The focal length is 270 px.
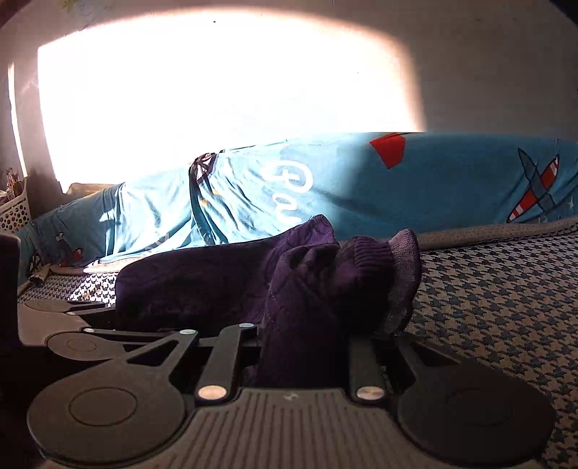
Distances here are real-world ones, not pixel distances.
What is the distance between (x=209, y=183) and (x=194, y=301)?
12.74 inches

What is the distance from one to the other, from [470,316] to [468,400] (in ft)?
0.884

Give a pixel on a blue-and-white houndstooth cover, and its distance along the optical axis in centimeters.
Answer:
(506, 307), 24.5 centimeters

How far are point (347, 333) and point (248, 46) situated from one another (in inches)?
20.85

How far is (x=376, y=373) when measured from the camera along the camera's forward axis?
0.064 metres

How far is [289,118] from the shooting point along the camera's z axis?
1.524ft

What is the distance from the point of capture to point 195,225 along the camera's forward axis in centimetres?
47.3

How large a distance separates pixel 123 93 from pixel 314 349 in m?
0.681

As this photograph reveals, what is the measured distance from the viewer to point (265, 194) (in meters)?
0.443

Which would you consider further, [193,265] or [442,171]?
[442,171]

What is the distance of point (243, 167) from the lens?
443mm

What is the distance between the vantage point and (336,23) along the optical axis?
0.358 metres

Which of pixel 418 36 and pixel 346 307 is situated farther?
pixel 418 36

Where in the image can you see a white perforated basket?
(14,213)

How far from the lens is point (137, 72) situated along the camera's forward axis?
0.436 m

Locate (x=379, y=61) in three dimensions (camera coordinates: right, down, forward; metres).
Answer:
(0.162, -0.346, 0.384)

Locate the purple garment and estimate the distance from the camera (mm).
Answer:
[202, 281], 196 mm

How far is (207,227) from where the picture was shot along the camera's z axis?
471mm

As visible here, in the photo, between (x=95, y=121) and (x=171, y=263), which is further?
(x=95, y=121)

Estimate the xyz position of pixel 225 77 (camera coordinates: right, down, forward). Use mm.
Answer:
(-127, -337, 437)
